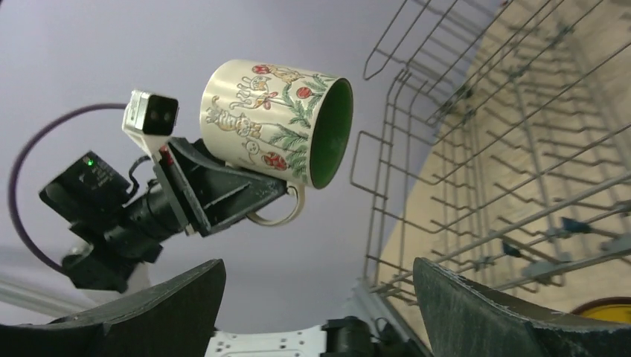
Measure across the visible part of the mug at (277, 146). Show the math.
Actual span ≈ 13.6 cm
Edges: (201, 132), (342, 158)
Span in the image = √((342 − 201)² + (158 − 132)²) = 143 px
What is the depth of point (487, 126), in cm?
58.1
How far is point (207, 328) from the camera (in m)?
0.12
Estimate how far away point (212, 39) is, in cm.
65.3
